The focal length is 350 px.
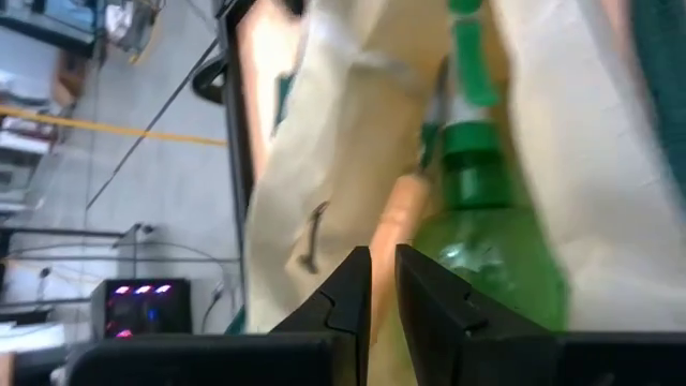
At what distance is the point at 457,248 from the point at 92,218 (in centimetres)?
459.0

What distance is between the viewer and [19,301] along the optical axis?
97.02 inches

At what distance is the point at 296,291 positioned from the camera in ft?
0.455

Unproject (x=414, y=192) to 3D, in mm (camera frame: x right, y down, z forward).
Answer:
(28, -2, 144)

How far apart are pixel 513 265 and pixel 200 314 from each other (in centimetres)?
218.4

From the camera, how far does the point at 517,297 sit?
12.8 centimetres

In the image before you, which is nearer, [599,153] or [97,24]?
[599,153]

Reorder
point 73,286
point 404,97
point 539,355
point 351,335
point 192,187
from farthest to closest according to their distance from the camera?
point 73,286, point 192,187, point 404,97, point 351,335, point 539,355

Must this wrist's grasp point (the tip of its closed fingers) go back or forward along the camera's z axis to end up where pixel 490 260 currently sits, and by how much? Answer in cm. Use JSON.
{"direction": "forward", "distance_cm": 2.4}

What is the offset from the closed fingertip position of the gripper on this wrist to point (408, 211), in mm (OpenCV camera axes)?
(15, -13, 32)

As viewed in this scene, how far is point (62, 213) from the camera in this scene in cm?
398.6

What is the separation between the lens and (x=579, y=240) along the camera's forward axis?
0.136m

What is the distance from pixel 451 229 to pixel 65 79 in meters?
5.663

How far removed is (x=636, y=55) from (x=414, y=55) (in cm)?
11.4

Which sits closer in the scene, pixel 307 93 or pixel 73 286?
pixel 307 93

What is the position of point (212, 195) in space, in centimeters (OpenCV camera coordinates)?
(-80.9, -0.4, 210.4)

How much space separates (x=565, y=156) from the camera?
14.0 centimetres

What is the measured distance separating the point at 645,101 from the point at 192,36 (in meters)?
3.116

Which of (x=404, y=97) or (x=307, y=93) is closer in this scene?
(x=307, y=93)

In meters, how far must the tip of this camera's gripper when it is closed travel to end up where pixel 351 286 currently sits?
0.035

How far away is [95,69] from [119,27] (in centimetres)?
175.7

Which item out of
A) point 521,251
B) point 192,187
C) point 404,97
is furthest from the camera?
point 192,187

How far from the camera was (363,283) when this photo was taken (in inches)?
3.12

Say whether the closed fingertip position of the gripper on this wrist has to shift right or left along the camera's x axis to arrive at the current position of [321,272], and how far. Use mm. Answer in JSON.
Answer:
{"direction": "left", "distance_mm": 20}

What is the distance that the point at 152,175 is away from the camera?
9.245 feet

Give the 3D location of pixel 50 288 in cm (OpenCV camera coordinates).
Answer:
(-222.1, 69.7, 258.4)

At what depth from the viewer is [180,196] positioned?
240.3cm
